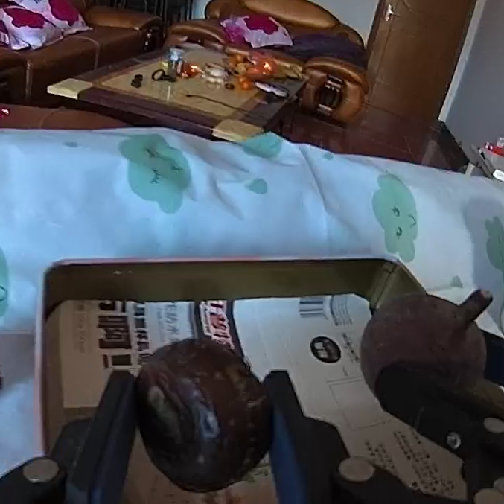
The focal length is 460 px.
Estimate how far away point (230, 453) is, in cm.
9.4
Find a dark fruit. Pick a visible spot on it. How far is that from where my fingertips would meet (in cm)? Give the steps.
Where the fingertips would meet: at (197, 388), depth ≈ 13.1 cm
Dark fruit: at (205, 413), depth ≈ 9.5 cm
Forward = object depth − fingertip depth = 9.5 − 13.1 = -3.6 cm
Right of the fingertips ≈ 0.2 cm
Down from the fingertips ≈ -0.4 cm
Total distance = √(forward² + right² + down²) = √((-3.6)² + 0.2² + (-0.4)²) = 3.6 cm
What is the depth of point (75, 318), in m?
0.216
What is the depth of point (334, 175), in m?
0.305
